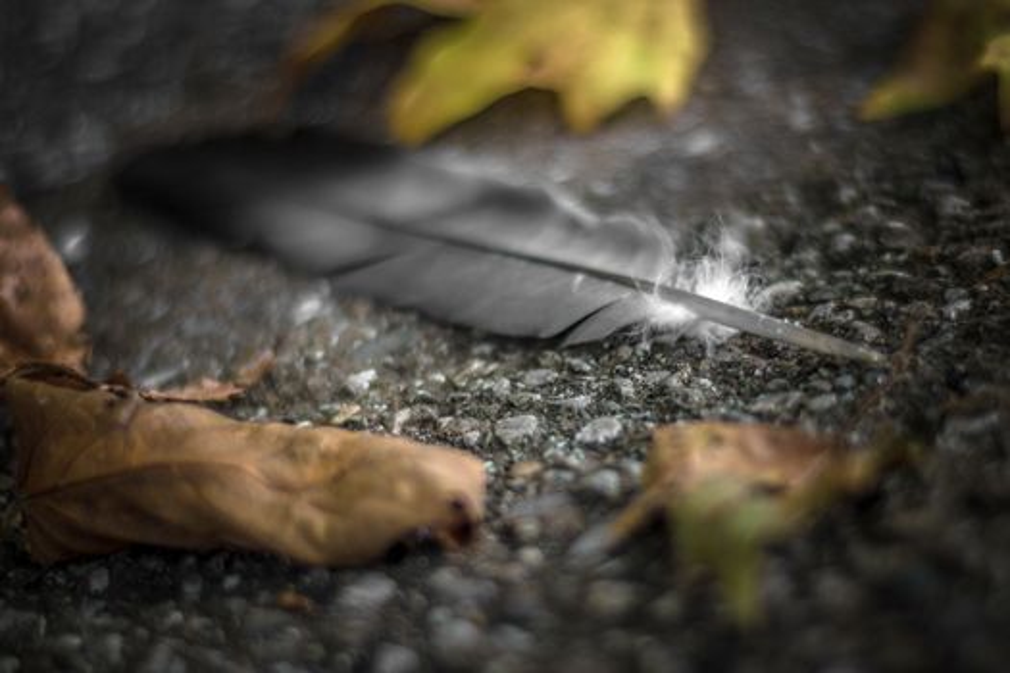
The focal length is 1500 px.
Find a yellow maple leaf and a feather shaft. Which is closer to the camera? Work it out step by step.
Yellow maple leaf: at (743, 497), depth ≈ 18.4 cm
Feather shaft: at (437, 239), depth ≈ 26.6 cm
Depths: 18.4 < 26.6
Closer: yellow maple leaf
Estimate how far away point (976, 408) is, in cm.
20.2
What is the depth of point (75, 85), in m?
0.331
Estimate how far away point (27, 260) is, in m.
0.255
